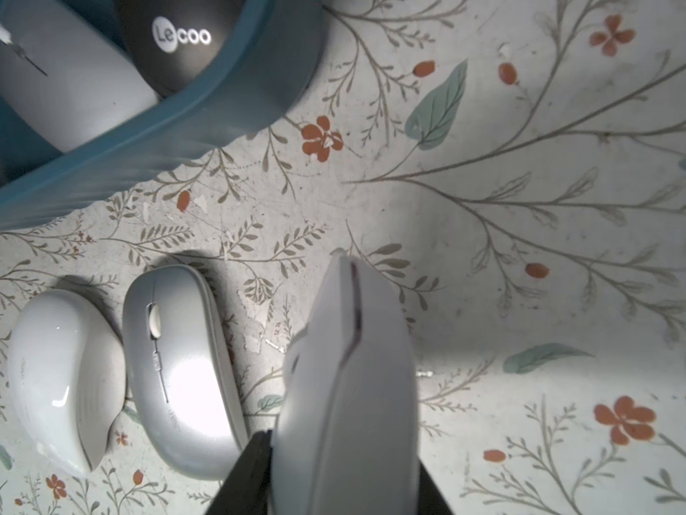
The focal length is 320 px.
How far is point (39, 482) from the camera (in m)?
0.235
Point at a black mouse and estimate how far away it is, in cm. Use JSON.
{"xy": [178, 20], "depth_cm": 10.4}
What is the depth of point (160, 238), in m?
0.178
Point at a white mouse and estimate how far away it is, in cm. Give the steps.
Pixel: (66, 364)
Opposite edges: (36, 447), (92, 304)
Span in pixels = sqrt((92 - 36)^2 + (447 - 304)^2) = 154 px
Physical span: about 8.5 cm
Distance from the camera = focal length * physical span / span in pixels = 320 * 8.5 / 154 = 17.7 cm
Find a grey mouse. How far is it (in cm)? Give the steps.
Pixel: (178, 364)
Opposite edges: (153, 270), (205, 479)
Span in pixels = sqrt((205 - 153)^2 + (479 - 270)^2) = 215 px
Physical span: about 10.6 cm
Distance from the camera = focal length * physical span / span in pixels = 320 * 10.6 / 215 = 15.8 cm
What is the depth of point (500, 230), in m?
0.130
